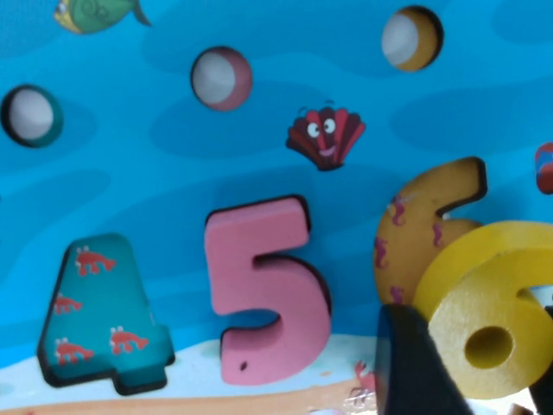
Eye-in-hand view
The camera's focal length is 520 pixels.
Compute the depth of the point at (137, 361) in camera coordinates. 12.3 centimetres
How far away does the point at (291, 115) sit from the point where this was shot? 10.7 centimetres
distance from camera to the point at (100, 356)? 12.2 centimetres
